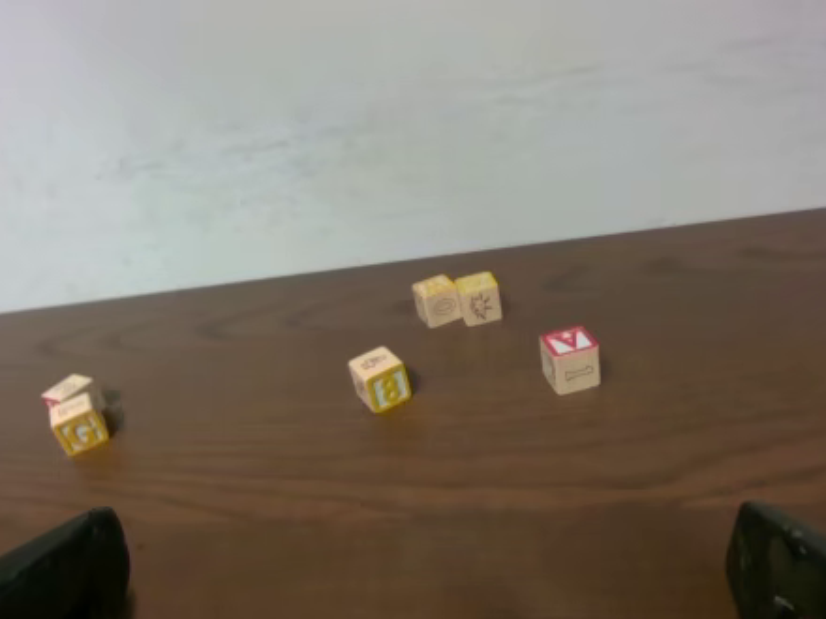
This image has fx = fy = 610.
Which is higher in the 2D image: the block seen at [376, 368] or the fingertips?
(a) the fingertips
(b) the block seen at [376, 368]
b
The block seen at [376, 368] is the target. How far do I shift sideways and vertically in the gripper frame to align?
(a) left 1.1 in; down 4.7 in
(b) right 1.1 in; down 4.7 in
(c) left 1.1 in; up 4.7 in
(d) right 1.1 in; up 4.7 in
a
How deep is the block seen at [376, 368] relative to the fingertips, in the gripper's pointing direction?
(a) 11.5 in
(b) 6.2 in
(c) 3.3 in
a
